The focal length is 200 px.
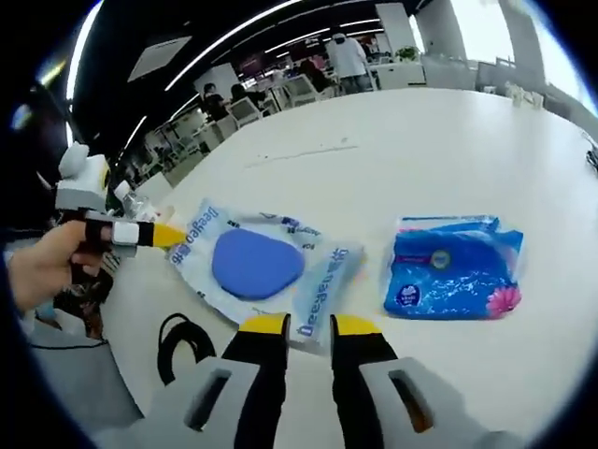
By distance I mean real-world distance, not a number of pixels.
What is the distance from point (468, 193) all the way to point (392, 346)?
0.202m

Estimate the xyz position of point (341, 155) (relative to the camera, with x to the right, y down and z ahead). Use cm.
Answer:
(6.3, -13.2, 34.2)

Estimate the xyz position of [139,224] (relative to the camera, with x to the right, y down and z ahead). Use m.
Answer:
(-0.172, -0.003, 0.148)

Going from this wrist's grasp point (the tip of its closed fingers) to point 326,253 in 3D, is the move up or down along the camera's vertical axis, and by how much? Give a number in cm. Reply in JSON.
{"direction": "up", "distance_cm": 3.0}

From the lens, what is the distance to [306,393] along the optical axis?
4.56 inches

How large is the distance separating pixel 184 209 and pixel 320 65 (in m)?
3.072

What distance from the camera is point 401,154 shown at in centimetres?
28.3

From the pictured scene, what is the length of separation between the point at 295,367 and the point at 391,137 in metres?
0.397

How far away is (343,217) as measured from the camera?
234 millimetres

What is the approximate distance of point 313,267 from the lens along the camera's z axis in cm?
18.6

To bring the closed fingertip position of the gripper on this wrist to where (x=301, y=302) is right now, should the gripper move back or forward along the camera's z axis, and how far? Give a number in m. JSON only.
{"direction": "forward", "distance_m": 0.038}

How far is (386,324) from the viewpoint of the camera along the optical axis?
136mm

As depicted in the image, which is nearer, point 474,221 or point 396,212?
point 474,221

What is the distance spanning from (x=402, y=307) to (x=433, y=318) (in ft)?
0.098

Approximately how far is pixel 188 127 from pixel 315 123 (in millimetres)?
5638

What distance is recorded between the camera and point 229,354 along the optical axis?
0.061m

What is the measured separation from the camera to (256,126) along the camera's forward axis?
0.835m

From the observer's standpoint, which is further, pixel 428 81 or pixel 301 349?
pixel 428 81

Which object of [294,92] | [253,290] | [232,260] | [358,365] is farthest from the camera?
[294,92]

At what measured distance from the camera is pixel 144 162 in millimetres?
3911

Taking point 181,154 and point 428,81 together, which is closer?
point 428,81

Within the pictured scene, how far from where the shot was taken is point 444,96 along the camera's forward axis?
44.8 centimetres

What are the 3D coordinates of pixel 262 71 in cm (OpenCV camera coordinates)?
(-77.9, -269.3, 254.4)

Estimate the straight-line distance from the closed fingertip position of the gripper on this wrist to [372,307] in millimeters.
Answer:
50

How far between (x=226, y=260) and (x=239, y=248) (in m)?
0.021

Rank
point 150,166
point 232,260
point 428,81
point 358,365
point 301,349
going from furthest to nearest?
1. point 150,166
2. point 428,81
3. point 232,260
4. point 301,349
5. point 358,365

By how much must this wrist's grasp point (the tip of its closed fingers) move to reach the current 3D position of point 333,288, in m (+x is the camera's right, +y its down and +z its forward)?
(0.010, -0.004, 0.032)
